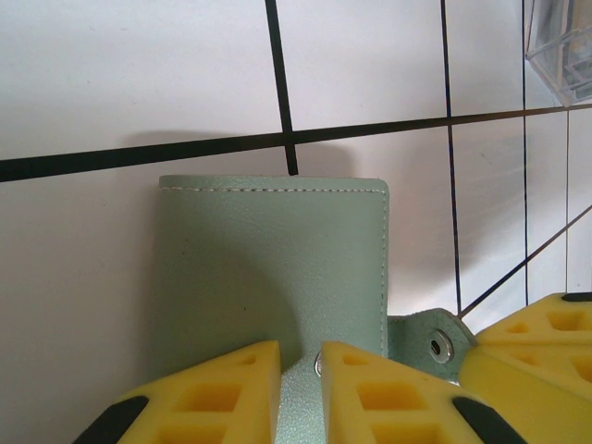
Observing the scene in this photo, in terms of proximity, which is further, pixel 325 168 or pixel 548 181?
pixel 548 181

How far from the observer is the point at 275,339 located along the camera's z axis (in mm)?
91

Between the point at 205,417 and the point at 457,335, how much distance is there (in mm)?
79

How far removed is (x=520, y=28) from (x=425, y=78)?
0.117m

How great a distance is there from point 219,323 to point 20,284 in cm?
4.0

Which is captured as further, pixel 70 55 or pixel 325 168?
pixel 325 168

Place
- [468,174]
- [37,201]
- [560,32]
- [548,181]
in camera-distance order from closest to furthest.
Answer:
[37,201] → [468,174] → [560,32] → [548,181]

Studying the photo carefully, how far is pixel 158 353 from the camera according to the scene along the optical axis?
80mm

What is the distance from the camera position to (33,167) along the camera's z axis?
7.0 centimetres

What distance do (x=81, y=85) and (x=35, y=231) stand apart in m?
0.031

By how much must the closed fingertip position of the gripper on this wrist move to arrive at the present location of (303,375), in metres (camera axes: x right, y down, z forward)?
(0.001, 0.006, 0.003)

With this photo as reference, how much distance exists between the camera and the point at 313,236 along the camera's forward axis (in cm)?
9.5

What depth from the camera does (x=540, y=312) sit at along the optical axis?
0.364 ft

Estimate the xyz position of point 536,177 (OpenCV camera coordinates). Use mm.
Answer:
(171, -33, 256)

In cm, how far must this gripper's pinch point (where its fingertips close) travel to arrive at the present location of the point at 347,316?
1.8

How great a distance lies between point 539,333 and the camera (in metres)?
0.102

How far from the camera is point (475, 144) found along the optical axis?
192 millimetres

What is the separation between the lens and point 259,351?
82 mm

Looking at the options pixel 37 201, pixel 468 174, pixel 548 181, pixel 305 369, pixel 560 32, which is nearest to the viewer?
pixel 37 201

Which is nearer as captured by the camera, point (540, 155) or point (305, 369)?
point (305, 369)

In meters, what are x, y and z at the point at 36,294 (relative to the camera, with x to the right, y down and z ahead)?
(-0.051, 0.014, 0.072)

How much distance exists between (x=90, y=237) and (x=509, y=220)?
0.766 feet

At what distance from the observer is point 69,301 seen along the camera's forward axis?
0.076m

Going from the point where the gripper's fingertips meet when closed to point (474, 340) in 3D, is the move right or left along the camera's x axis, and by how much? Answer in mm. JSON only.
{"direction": "right", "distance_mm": 50}

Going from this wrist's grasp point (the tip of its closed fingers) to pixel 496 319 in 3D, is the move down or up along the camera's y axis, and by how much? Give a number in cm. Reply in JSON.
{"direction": "down", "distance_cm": 2.5}

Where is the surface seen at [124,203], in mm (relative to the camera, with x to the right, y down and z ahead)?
(-38, -5, 81)
